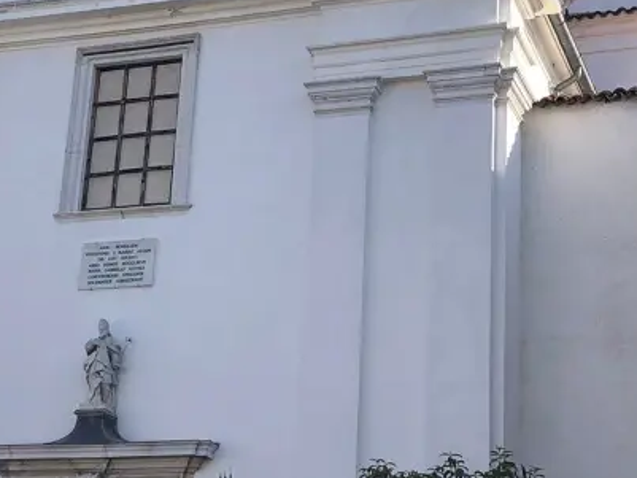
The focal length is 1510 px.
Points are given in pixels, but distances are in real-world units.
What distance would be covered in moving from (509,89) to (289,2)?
8.81ft

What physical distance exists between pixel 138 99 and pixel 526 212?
176 inches

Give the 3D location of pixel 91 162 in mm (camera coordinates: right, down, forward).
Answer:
(-2521, -846, 16710)

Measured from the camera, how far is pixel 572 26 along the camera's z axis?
22.6 metres

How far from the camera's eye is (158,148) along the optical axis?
54.1ft

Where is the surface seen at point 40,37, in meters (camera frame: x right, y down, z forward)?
(-3.19, -2.32, 17.29)

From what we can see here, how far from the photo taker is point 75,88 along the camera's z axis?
16987 mm

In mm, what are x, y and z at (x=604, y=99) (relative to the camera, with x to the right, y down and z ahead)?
(2993, -1464, 15910)

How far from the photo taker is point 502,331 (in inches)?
576

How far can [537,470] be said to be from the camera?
46.6ft

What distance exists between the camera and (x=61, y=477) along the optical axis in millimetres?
15124

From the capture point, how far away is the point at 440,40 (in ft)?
51.0

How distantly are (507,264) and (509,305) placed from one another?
415mm

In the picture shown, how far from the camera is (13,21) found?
17.3 m

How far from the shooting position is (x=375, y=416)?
14.5 meters

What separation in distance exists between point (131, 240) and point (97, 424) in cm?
205
